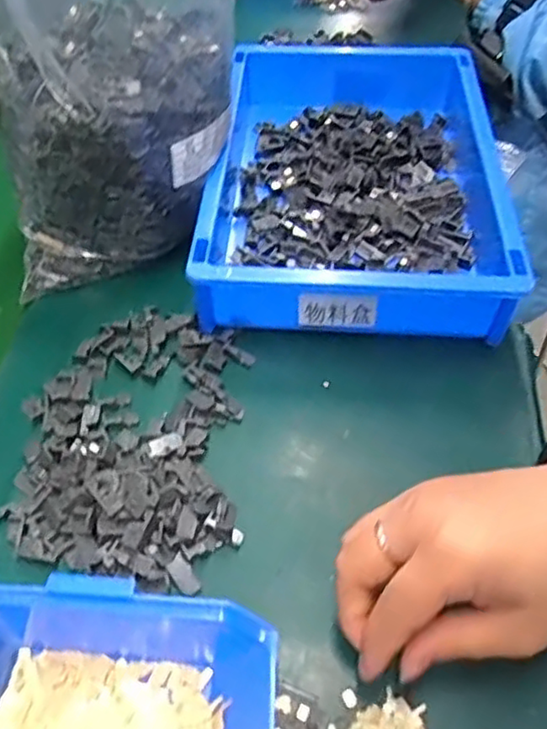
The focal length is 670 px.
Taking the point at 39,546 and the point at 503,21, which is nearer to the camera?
the point at 39,546

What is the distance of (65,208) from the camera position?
0.45m

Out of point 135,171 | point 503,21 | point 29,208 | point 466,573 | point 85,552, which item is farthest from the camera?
point 503,21

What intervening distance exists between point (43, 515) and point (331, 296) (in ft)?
0.71

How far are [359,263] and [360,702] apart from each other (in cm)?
28.5

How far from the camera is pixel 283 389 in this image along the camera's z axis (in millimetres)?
442

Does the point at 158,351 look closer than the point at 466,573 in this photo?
No

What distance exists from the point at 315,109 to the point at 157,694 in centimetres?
50.1

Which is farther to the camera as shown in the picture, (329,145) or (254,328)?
(329,145)

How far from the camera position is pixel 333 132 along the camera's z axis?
1.873 ft

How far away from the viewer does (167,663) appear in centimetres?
32.7

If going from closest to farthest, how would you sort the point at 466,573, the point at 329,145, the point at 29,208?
the point at 466,573 → the point at 29,208 → the point at 329,145

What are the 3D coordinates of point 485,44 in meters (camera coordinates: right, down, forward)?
(0.204, -0.309, 0.643)

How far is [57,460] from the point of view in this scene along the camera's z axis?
1.270ft

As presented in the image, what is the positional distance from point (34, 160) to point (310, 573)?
30.8cm

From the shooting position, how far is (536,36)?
0.61 meters

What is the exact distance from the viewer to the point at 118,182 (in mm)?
426

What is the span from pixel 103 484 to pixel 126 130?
0.686 ft

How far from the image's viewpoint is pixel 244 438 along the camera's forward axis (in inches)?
16.32

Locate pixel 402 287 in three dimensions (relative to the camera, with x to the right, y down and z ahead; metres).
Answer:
(0.078, -0.047, 0.406)

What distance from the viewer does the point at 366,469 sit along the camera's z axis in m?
0.41

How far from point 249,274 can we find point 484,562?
217mm

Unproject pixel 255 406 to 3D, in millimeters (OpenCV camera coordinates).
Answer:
(-12, 27, 430)
